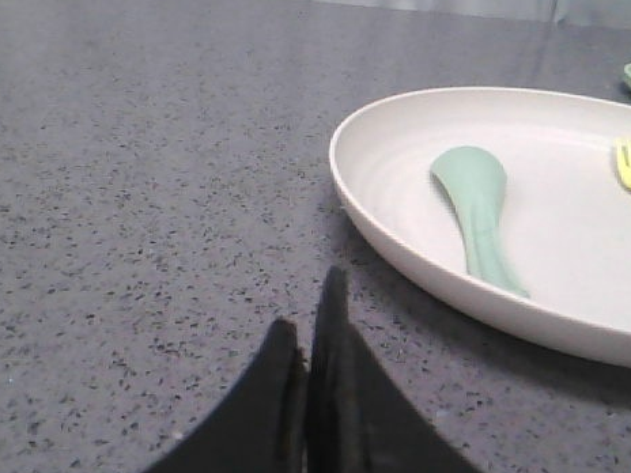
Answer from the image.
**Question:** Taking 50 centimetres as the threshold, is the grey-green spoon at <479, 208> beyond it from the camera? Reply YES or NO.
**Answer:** NO

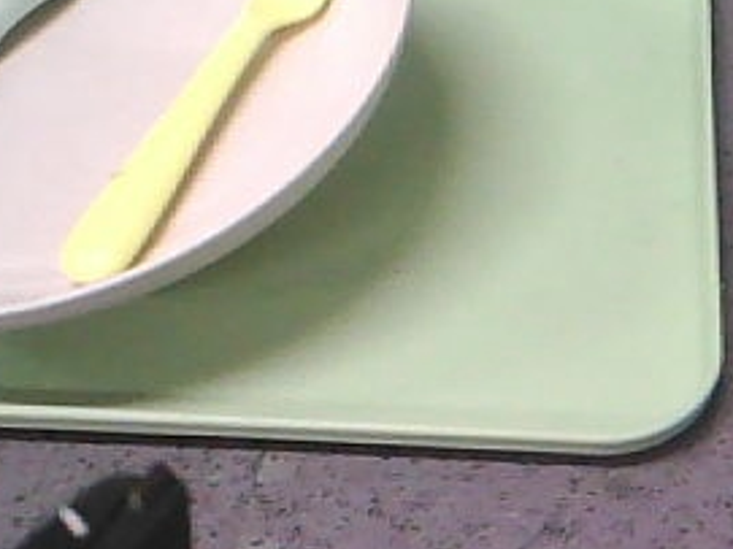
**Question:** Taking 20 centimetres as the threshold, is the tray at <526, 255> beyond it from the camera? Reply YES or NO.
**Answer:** YES

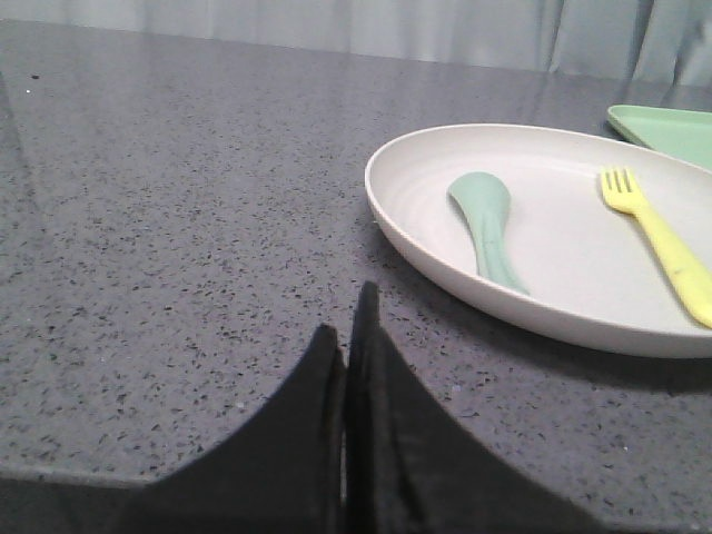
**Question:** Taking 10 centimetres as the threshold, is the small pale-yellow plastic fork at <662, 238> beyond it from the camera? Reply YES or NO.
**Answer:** YES

